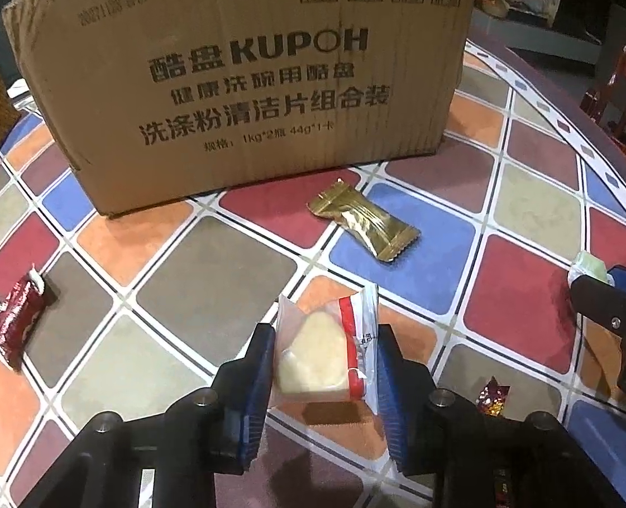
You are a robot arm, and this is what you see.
how much farther is the gold snack packet at (364,220) compared to the pale yellow pastry at (313,359)
(Unit: inches) Leave out the unit.
2.6

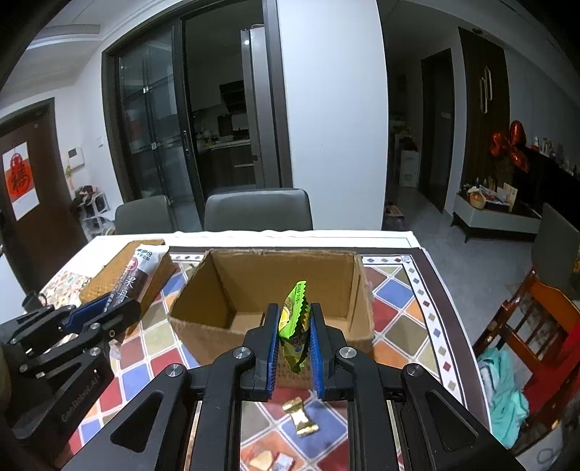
how much farther is the gold-wrapped candy at (301,416) compared to the green crinkle-edged snack packet at (294,318)
(Unit: inches) Leave out the unit.
5.8

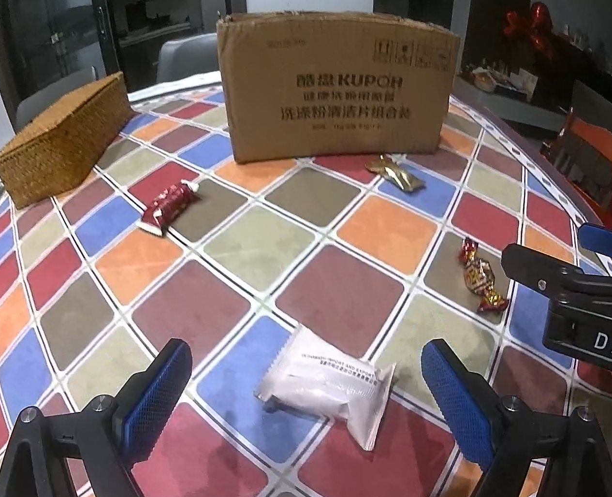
how much farther is the cardboard box at (339,90) compared to the checked tablecloth at (233,298)
(Unit: inches) Leave out the unit.
2.3

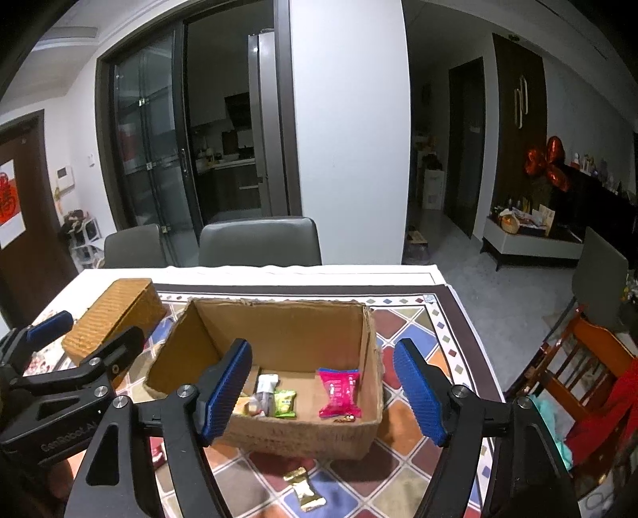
how much farther is the spot at pixel (333,277) compared to the spot at pixel (418,326)
(Unit: inches) Leave out the unit.
6.4

